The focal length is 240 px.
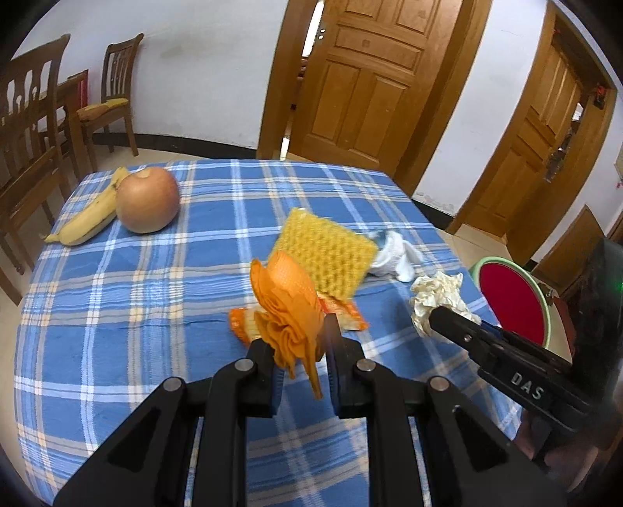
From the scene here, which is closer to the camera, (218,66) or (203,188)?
(203,188)

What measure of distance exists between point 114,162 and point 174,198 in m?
1.727

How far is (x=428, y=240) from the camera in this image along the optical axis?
1.050ft

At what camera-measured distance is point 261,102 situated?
1101mm

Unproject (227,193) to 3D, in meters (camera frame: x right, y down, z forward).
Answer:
(-0.102, -0.081, 0.282)

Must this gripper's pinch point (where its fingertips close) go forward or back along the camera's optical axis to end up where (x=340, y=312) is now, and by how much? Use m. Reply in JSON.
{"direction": "forward", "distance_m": 0.052}

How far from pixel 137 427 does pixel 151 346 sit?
124mm

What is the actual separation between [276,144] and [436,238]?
1291 millimetres

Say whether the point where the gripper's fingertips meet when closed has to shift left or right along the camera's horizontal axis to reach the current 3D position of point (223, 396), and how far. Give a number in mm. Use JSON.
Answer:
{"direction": "left", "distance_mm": 25}

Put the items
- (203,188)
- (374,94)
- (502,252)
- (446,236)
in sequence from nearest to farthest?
(203,188), (374,94), (446,236), (502,252)

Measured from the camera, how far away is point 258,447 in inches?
4.61

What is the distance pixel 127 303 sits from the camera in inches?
6.17

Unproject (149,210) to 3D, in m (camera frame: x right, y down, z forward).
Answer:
(-0.148, -0.044, 0.184)

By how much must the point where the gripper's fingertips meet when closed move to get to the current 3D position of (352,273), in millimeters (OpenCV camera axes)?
(34, -23, 48)

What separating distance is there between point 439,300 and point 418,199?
1.383m

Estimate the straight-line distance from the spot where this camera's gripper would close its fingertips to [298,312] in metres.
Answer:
0.035

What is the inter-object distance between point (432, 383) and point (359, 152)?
1624 mm

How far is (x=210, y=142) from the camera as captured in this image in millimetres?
1307

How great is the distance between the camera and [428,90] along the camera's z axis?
101.6cm

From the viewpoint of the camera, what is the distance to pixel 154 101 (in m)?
1.085

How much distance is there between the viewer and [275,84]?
101.0 centimetres

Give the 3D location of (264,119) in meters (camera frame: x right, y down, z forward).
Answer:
(-0.250, -0.778, 1.170)

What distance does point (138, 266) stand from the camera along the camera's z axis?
0.597 ft

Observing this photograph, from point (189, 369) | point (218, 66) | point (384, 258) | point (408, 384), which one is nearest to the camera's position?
point (408, 384)

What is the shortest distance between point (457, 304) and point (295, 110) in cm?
164.4

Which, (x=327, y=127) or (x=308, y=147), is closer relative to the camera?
(x=327, y=127)

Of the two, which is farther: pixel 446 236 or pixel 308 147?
pixel 308 147
